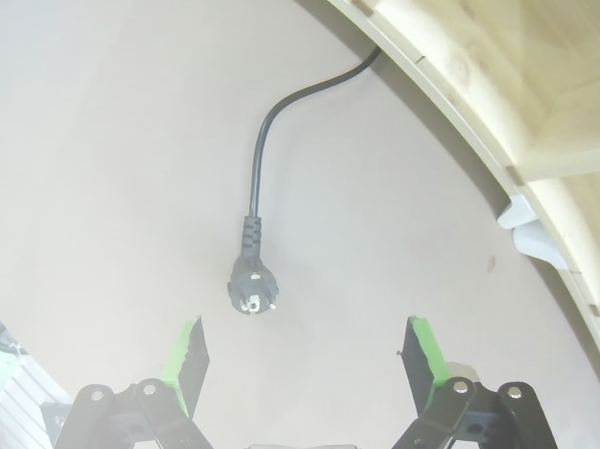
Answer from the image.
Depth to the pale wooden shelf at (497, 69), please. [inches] about 10.1 inches
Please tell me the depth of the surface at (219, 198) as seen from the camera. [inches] about 11.0 inches
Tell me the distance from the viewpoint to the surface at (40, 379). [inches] about 14.1 inches
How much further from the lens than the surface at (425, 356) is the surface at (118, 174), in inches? about 6.2 inches
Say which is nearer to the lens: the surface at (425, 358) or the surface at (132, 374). the surface at (425, 358)
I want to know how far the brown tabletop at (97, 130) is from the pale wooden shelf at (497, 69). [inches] about 13.3 inches
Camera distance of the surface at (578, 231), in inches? about 10.7 inches
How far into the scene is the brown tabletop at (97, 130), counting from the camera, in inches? about 10.3 inches
